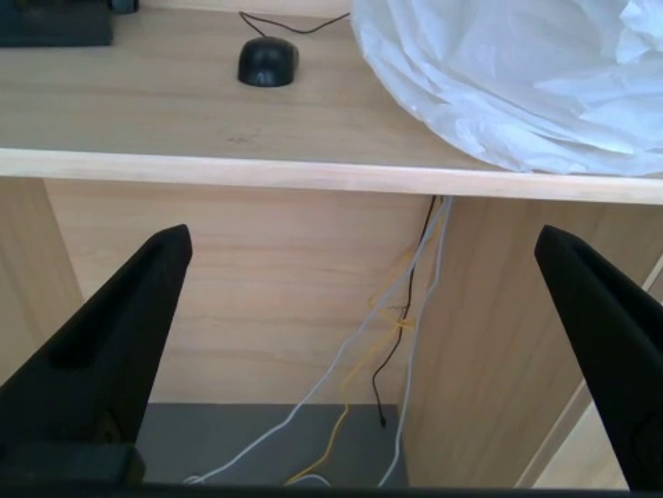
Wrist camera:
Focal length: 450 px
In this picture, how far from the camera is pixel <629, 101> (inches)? 9.7 inches
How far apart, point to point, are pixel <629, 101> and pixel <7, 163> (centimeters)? 36.9 centimeters
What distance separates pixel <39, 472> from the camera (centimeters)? 5.9 centimeters
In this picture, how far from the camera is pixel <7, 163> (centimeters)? 27.6 centimeters
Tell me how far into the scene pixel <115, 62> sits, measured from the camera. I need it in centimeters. 43.1 centimeters
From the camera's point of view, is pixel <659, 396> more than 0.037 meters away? yes
